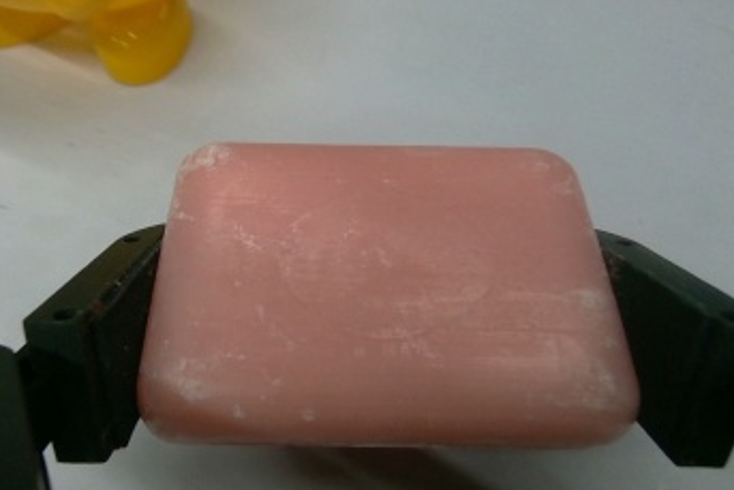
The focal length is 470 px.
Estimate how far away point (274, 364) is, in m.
0.066
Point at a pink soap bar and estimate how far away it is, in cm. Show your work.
Pixel: (386, 313)
Edge pixels: (155, 293), (613, 297)
Size in the image = sqrt((613 - 155)^2 + (297 - 293)^2) = 458 px
Real size ≈ 7.2 cm
Distance = focal length * real size / size in the image = 470 * 7.2 / 458 = 7.4 cm
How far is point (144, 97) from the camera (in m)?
0.156
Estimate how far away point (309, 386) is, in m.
0.064
